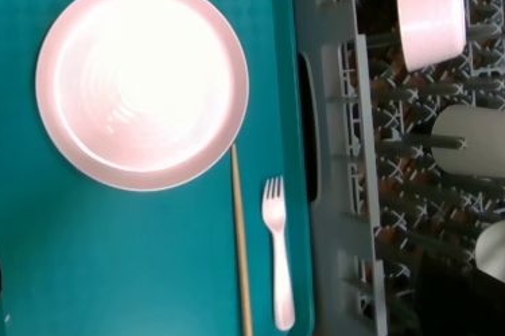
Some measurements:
### i need the depth for the thin wooden stick at pixel (x=240, y=245)
0.420 metres

### What is the remaining forward travel for the fingers to reach the white fork at pixel (x=278, y=252)?
0.257 metres

### distance left right from fingers to the thin wooden stick at pixel (x=240, y=245)?
Right: 0.031 metres

